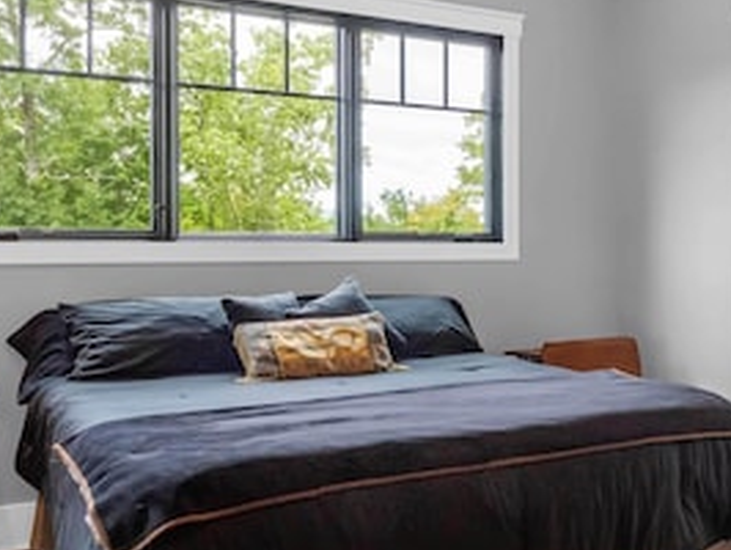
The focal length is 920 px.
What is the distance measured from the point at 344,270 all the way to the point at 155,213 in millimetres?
917

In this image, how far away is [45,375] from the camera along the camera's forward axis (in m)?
3.77

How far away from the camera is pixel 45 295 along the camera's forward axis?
13.5 ft

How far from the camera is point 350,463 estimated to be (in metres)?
2.25

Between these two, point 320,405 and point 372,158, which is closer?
point 320,405

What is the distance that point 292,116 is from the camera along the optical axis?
460 centimetres

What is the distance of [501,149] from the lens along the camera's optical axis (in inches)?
198

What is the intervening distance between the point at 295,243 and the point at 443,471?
238 cm

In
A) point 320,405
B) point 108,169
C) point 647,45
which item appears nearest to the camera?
point 320,405

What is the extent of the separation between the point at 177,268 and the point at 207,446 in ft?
6.82

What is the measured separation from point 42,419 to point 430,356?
159cm

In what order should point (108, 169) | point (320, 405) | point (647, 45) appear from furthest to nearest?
point (647, 45) → point (108, 169) → point (320, 405)

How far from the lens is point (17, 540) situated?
4045mm

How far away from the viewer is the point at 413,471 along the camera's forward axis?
228 cm

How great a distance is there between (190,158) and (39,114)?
24.6 inches

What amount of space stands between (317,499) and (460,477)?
14.6 inches

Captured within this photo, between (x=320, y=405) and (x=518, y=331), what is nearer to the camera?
(x=320, y=405)

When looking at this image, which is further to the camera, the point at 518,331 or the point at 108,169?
the point at 518,331

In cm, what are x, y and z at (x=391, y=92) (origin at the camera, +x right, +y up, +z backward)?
(16, 94, -479)

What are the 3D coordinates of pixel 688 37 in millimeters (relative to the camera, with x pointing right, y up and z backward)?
(1734, 1278, -4726)

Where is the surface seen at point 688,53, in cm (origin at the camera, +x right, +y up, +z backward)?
(173, 119, -473)

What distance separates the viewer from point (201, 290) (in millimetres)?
4372

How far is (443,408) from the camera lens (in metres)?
2.73
